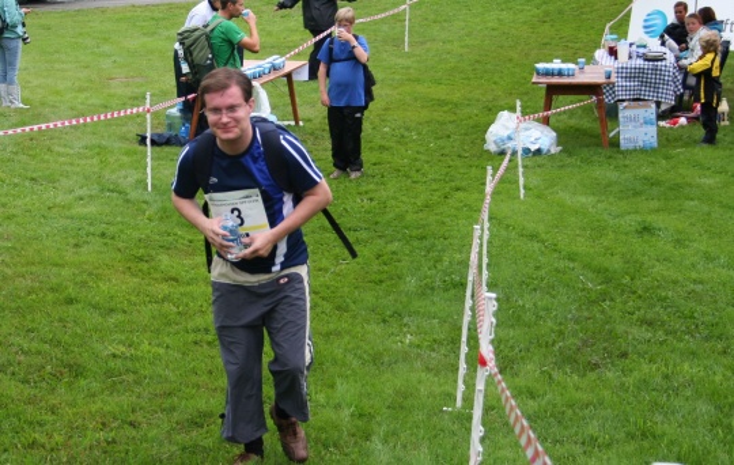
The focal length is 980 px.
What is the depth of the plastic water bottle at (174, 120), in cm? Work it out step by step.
Edges: (172, 107), (174, 133)
Physical span ≈ 33.5 cm
Span in pixels = sqrt((174 - 172)^2 + (133 - 107)^2) = 26 px
Distance = focal length * physical span / span in pixels = 980 * 33.5 / 26 = 1262.7 cm
